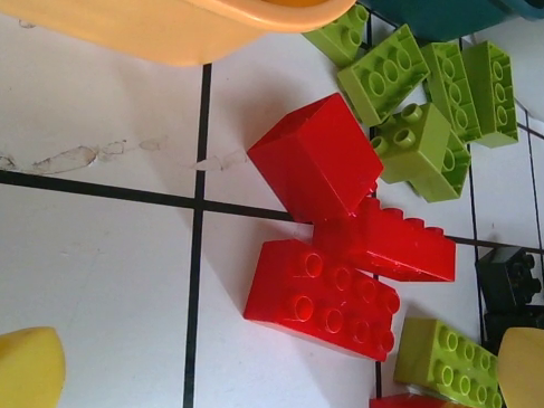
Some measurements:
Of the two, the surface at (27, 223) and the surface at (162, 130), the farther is the surface at (162, 130).
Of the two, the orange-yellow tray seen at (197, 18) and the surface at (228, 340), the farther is the surface at (228, 340).
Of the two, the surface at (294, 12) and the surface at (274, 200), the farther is the surface at (274, 200).
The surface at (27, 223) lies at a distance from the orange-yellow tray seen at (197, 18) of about 76 millimeters.
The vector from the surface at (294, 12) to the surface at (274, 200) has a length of 88 millimeters.
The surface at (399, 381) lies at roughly 216 millimeters from the camera.
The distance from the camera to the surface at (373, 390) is 208 millimeters.
